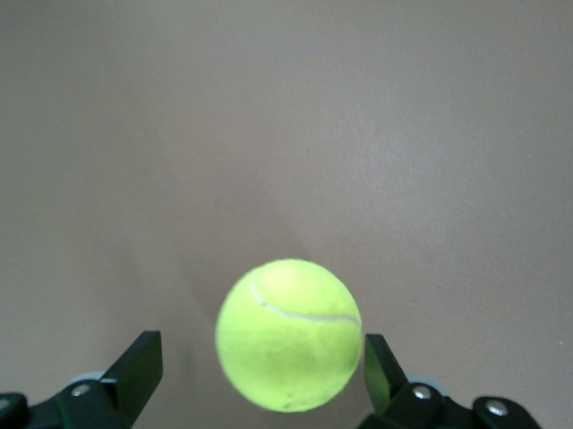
[INFO] left-right and up-down from the gripper's centerline to the ball at <289, 335>: right: 1.1 centimetres and up: 1.0 centimetres
